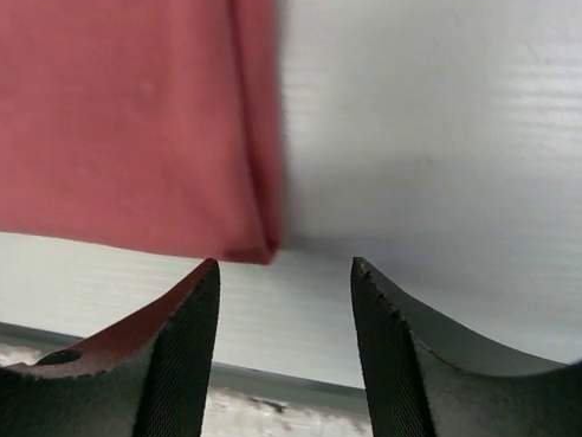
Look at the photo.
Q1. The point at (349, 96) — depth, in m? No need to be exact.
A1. 0.13 metres

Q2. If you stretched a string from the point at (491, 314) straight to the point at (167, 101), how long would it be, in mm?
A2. 126 millimetres

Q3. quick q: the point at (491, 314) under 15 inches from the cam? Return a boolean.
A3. true

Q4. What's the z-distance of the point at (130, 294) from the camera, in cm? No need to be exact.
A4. 20 centimetres

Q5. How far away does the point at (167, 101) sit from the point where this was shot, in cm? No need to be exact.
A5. 15 centimetres

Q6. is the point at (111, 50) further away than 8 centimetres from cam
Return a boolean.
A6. true

